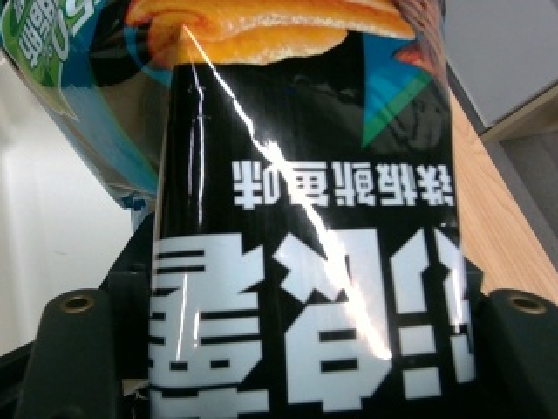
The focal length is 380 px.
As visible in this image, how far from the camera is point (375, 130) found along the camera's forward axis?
0.07 m

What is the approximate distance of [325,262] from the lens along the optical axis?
65mm

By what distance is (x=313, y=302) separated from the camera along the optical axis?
64 millimetres

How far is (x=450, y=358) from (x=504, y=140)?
5.504ft

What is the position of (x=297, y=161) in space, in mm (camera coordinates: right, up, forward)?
(3, 8, 66)

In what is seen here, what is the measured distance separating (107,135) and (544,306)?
0.10 m

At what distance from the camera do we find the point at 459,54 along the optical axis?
138.4cm

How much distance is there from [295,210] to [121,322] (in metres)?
0.04

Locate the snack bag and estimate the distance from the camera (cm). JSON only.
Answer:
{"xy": [304, 217], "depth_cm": 6.5}

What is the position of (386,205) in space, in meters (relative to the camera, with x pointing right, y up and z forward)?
(0.019, 0.001, 0.069)

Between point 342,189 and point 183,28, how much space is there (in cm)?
4.0

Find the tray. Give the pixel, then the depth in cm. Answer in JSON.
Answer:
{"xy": [14, 217], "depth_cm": 22.9}

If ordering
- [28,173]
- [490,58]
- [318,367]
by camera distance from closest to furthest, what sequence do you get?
[318,367] → [28,173] → [490,58]

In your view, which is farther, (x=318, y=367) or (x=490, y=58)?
(x=490, y=58)

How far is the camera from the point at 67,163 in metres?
0.26

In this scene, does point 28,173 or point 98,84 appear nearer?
point 98,84

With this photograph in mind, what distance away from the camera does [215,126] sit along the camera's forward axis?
64 millimetres

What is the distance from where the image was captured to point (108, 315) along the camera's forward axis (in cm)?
6.7

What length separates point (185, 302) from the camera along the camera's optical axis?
60 mm
